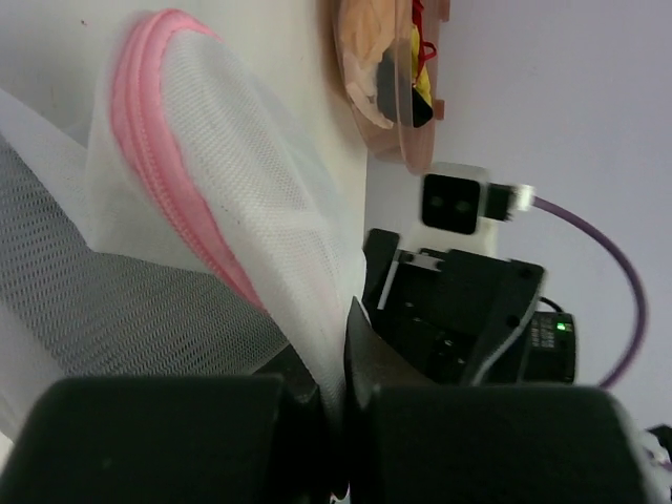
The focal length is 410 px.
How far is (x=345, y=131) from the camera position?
0.628m

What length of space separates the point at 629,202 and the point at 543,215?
0.429ft

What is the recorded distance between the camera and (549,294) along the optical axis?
0.732m

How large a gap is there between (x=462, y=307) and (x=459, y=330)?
15 mm

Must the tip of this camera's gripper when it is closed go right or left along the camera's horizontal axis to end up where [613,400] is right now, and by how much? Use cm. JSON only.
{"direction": "right", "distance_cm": 2.5}

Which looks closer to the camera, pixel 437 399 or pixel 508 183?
pixel 437 399

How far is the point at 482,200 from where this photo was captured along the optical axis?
0.876ft

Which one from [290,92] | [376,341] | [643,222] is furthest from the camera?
[643,222]

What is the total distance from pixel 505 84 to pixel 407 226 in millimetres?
302

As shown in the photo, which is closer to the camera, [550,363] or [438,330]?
[438,330]

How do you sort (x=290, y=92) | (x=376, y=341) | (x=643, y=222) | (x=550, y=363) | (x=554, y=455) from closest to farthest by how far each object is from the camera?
(x=554, y=455) → (x=376, y=341) → (x=550, y=363) → (x=290, y=92) → (x=643, y=222)

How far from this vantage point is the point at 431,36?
0.717 meters

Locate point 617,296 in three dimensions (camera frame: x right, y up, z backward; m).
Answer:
(0.472, -0.073, -0.696)

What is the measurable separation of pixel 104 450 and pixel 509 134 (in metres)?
0.794

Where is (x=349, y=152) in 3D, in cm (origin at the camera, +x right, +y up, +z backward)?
(1.1, 15.9, -64.7)

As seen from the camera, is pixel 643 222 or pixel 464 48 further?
pixel 464 48

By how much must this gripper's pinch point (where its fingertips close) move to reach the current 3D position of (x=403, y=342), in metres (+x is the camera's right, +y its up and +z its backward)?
(0.038, -0.034, -0.096)

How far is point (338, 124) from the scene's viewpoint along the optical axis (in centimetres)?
59.5

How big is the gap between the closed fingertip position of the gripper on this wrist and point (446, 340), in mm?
112

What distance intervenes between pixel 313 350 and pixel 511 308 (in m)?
0.161

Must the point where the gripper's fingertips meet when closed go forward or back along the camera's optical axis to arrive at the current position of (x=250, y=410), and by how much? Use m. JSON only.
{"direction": "back", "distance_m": 0.116}

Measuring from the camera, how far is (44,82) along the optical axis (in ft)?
0.661

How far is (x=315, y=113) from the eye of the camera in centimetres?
51.4

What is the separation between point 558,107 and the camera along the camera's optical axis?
0.695 m

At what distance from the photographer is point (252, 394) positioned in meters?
0.035

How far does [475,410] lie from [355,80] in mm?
555

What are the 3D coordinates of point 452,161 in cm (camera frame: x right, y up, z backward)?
(20.4, 17.2, -76.1)
